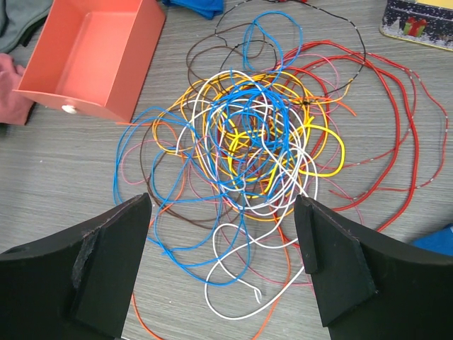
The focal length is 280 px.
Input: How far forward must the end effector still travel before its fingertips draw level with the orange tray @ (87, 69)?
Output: 35cm
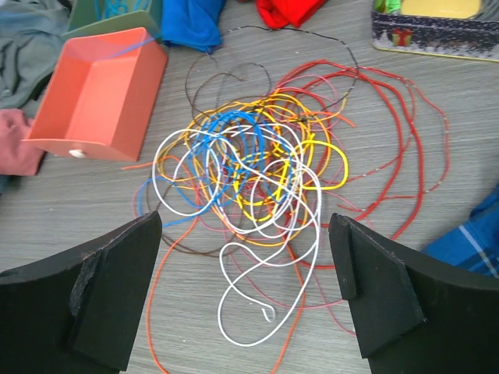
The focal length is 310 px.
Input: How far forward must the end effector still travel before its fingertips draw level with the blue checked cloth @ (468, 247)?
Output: 4cm
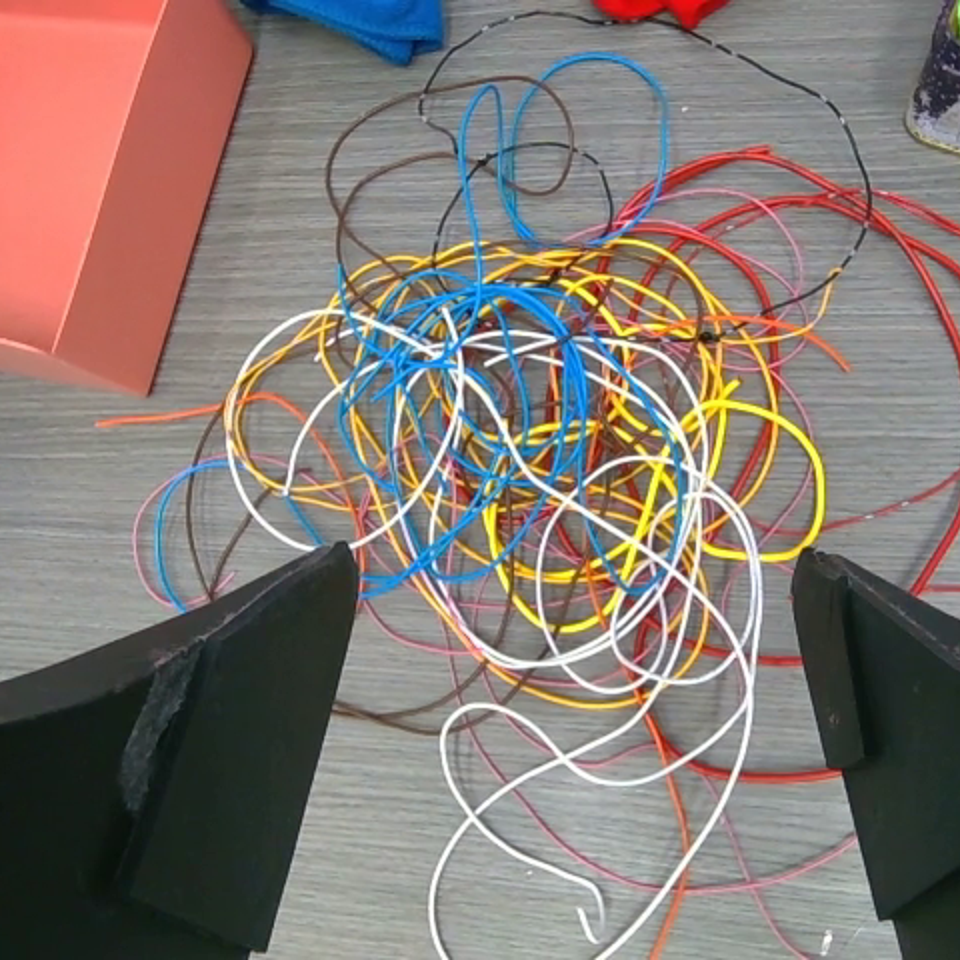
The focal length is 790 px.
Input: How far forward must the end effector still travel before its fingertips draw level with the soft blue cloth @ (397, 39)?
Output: 30cm
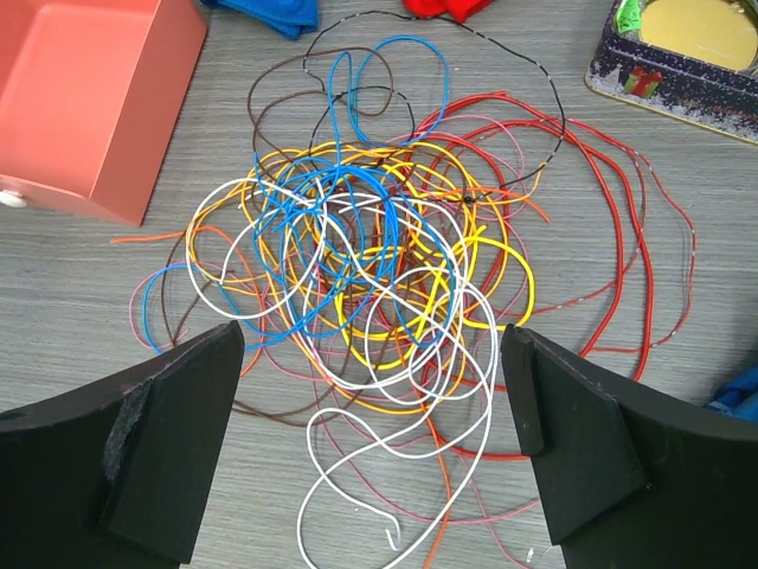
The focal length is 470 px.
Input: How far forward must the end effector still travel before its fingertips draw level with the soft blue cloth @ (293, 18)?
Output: 31cm
